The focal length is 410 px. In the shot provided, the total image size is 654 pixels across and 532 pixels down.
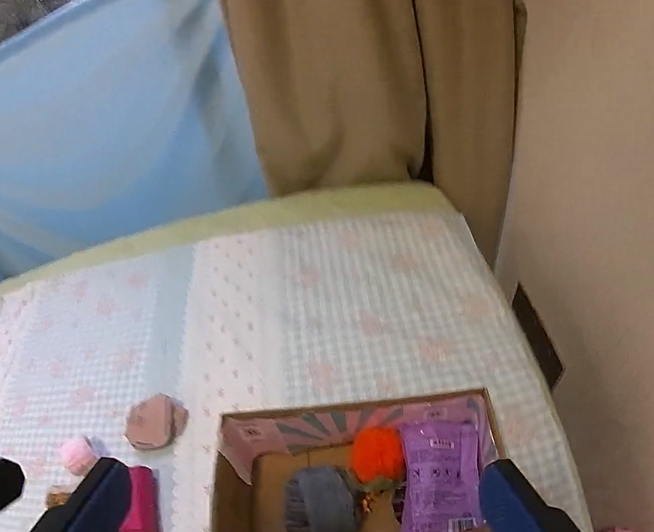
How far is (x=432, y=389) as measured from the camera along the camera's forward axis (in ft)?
1.695

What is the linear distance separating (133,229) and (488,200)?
953mm

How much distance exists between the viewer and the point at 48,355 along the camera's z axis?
0.660 m

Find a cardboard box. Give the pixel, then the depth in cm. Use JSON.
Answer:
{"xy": [228, 512], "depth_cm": 36.7}

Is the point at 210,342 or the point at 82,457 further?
the point at 210,342

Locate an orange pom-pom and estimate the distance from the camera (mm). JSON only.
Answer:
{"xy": [377, 453], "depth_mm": 410}

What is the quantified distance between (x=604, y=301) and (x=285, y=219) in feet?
2.028

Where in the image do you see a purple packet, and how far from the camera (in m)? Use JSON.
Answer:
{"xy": [437, 479], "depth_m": 0.389}

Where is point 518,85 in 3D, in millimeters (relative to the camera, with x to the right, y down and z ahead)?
(391, -388, 728)

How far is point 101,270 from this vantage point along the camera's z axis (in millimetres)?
813

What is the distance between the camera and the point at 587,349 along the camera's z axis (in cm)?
61.4

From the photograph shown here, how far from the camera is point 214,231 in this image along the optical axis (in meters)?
0.845

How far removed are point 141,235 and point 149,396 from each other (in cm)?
45.3

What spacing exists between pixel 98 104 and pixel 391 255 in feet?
2.652

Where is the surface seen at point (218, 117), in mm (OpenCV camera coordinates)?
(-263, -386, 974)

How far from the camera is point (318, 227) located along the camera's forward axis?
79.9cm

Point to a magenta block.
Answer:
[141, 502]

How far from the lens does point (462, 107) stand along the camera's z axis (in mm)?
768

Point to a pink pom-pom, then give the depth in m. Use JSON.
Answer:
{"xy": [78, 453], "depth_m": 0.454}

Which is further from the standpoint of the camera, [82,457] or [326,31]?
[326,31]

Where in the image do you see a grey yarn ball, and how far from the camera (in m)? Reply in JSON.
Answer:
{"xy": [321, 504], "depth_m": 0.369}

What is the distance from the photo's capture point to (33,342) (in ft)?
2.276

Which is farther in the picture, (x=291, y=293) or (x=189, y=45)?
(x=189, y=45)
